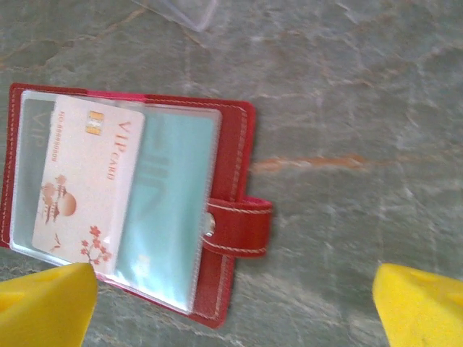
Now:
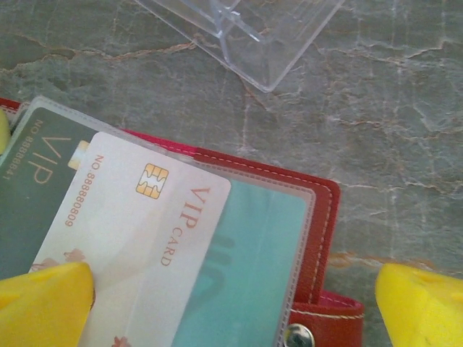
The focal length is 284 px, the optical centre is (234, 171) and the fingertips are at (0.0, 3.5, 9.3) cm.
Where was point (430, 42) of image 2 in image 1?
out of view
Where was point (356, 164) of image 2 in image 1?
[281, 76]
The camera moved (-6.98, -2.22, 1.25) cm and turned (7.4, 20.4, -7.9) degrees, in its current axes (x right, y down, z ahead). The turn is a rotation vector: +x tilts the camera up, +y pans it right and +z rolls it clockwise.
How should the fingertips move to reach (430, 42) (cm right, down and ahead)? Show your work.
In image 1: out of view, so can't triangulate
Depth ≈ 12.2 cm
Right of the camera ≈ 8.6 cm
Down from the camera ≈ -5.6 cm
From the fingertips = (right, down, depth) - fingertips = (8.6, -5.6, 12.2) - (0.0, 3.5, 9.3) = (8.6, -9.1, 2.9) cm
Between the fingers? no
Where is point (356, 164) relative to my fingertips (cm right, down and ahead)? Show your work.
In image 1: (281, 76)
Lens distortion: small
Corrected for the turn = (281, 76) rotated by (-7.4, -20.4, 7.9) degrees = (189, 116)
Parallax in x = 189 - 356 = -167 px
Pixels from centre = 189 - 234 = -45 px
Depth = (focal length × move right - pixels from centre × move ahead) / parallax = (284 × (-6.98) - (-45) × 1.25) / (-167) = (-1982.32 - (-56.25)) / (-167) = -1926.07 / (-167) = 11.5 cm
Right of the camera = (x - centre x) × depth / focal length = (356 - 234) × 11.5 / 284 = 4.9 cm
Down from the camera = (y - centre y) × depth / focal length = (164 - 171) × 11.5 / 284 = -0.3 cm
From the fingertips = (right, down, depth) - fingertips = (4.9, -0.3, 11.5) - (0.0, 3.5, 9.3) = (4.9, -3.8, 2.2) cm
Between the fingers? no
